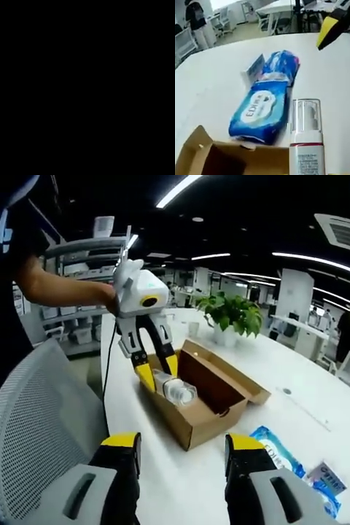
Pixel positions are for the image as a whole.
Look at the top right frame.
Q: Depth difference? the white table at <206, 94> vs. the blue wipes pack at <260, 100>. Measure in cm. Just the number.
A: 17.9
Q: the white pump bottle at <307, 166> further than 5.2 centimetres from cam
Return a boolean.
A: true
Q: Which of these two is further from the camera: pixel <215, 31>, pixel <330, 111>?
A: pixel <215, 31>
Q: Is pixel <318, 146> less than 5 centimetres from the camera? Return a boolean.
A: false
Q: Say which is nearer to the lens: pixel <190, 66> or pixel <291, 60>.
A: pixel <291, 60>
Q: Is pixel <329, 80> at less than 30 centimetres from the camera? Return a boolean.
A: false
